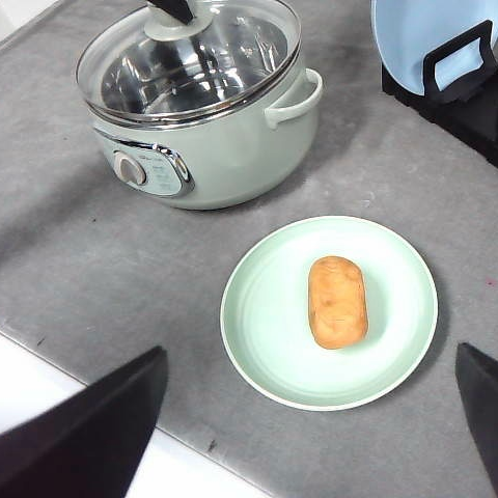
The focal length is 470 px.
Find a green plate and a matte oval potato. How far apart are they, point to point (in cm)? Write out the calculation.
Green plate: pixel (272, 348), depth ≈ 43.1 cm
Matte oval potato: pixel (336, 289), depth ≈ 40.3 cm
Gap across the image ≈ 8.0 cm
Depth gap = 43.1 - 40.3 = 2.8 cm
Distance = √(gap across the image² + depth gap²) = √(8.0² + 2.8²) = 8.5 cm
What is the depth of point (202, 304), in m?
0.48
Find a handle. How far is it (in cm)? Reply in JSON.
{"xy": [276, 114], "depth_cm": 45.4}
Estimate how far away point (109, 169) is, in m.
0.61
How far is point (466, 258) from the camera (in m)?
0.47
